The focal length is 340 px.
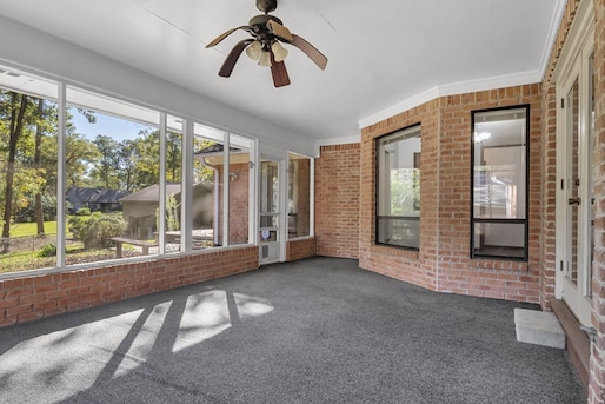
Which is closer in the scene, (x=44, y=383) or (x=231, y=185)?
(x=44, y=383)

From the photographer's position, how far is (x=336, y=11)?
3103mm

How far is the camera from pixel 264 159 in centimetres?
684

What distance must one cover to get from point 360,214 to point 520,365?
433cm

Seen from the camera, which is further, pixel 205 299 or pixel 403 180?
pixel 403 180

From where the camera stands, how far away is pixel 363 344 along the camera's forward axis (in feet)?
9.51

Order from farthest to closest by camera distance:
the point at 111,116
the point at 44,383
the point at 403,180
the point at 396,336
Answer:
the point at 403,180 → the point at 111,116 → the point at 396,336 → the point at 44,383

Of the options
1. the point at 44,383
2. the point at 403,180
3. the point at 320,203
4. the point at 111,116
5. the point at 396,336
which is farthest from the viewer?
the point at 320,203

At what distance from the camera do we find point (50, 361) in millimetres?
2471

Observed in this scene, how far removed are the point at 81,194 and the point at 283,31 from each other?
295 cm

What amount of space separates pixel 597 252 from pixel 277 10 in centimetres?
292

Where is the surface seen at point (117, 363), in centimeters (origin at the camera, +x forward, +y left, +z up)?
(245, 137, -119)

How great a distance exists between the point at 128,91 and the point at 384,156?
434cm

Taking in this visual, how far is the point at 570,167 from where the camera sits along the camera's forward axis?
11.0 ft

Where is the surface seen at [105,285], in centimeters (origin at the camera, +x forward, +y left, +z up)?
(399, 237, -101)

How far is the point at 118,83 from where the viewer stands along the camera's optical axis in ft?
13.6

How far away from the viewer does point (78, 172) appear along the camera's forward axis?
12.6 ft

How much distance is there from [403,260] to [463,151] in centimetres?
190

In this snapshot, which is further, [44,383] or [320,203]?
[320,203]

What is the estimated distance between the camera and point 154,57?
3982 mm

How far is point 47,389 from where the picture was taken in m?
2.07

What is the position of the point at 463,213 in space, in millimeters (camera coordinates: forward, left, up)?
(4731, -2178, -166)

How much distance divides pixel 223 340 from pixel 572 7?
3.82 m
